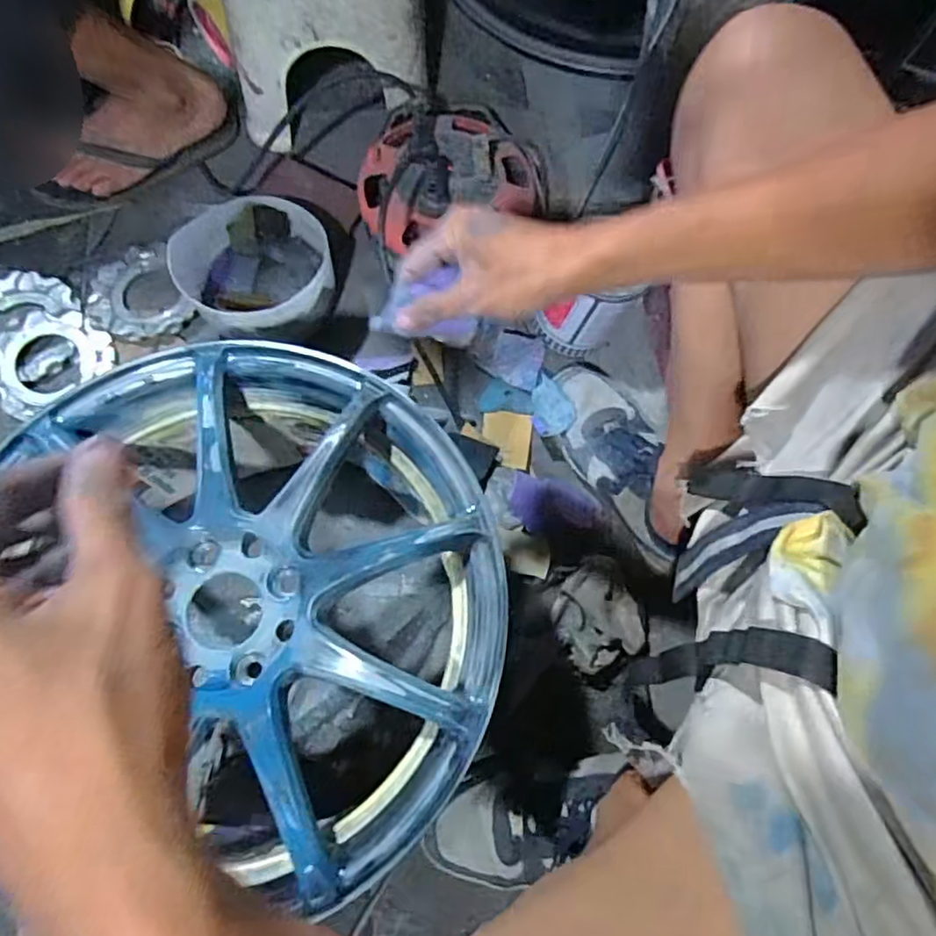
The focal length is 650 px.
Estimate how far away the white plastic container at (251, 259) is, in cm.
73.1
